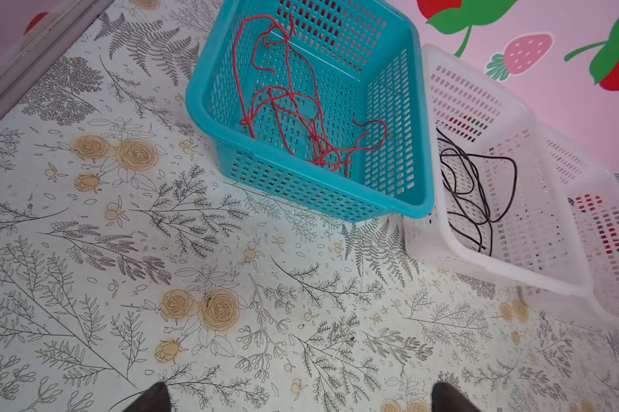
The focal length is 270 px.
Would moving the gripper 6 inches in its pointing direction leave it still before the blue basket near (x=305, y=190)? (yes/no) Yes
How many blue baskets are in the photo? Just one
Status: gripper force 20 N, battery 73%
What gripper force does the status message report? 20 N
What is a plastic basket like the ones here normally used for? It is normally used for storing or carrying small items.
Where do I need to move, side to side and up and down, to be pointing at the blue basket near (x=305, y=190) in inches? right 0.2; up 0.0
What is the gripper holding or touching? The gripper does not appear to be holding or touching anything.
